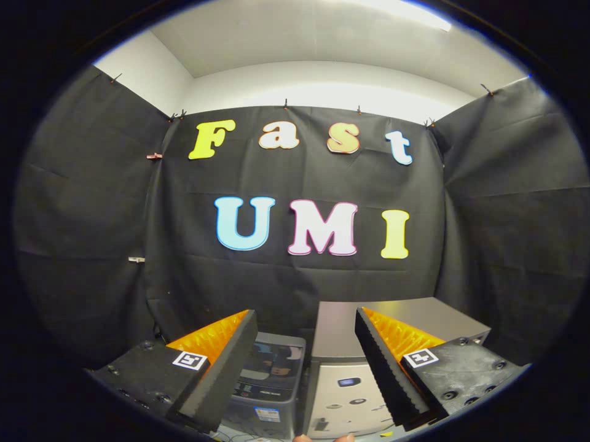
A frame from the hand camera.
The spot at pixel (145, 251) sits 84.1cm from the camera.
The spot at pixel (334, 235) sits 86.8cm from the camera.
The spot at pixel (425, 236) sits 86.4cm from the camera.
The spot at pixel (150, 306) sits 78.0cm from the camera.
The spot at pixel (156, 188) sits 89.8cm from the camera.
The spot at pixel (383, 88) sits 108.5cm from the camera.
